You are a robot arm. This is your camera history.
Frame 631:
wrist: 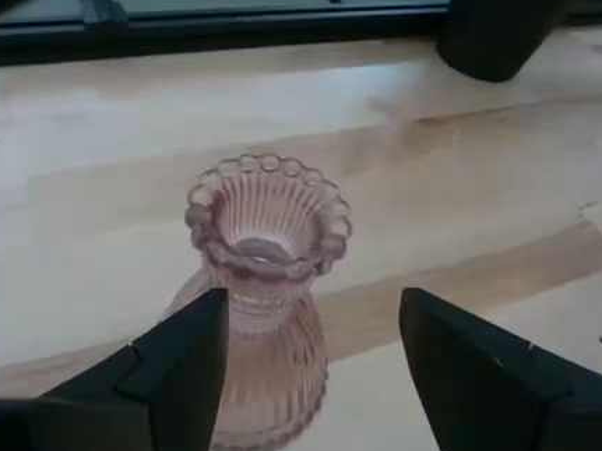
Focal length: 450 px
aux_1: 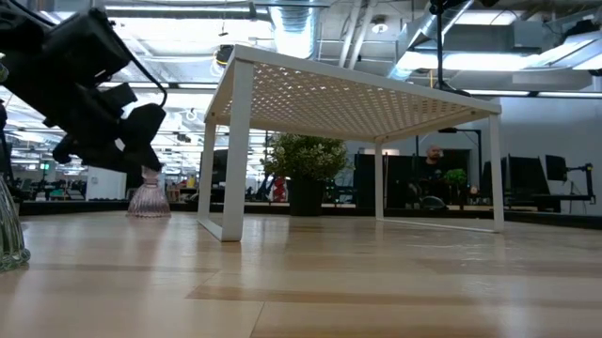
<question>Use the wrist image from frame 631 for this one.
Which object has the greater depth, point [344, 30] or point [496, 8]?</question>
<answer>Point [344, 30].</answer>
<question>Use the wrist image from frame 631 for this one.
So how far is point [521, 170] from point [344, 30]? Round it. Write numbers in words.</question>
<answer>Seventeen centimetres.</answer>
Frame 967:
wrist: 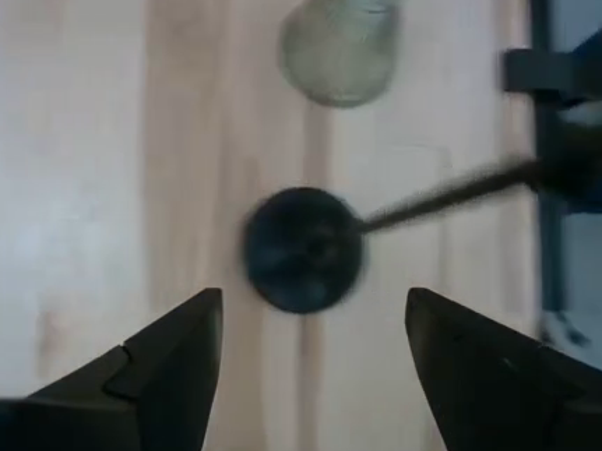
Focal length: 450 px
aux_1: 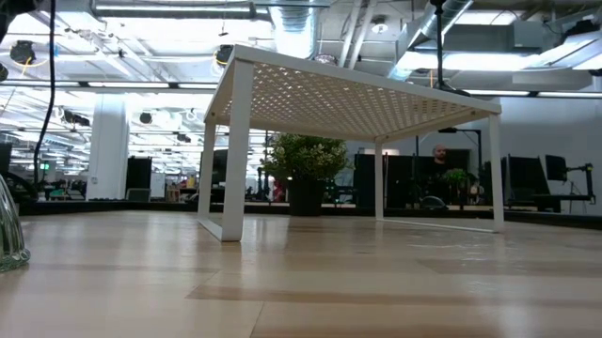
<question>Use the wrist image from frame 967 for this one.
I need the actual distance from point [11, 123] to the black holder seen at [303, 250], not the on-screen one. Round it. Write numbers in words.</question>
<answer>Seventeen centimetres.</answer>
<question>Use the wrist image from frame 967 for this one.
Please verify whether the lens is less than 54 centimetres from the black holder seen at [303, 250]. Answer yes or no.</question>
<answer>Yes.</answer>
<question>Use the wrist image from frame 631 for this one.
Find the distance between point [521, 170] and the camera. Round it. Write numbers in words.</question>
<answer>Thirty centimetres.</answer>
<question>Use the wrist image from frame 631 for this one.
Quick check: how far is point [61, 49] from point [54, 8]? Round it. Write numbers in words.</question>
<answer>Three centimetres.</answer>
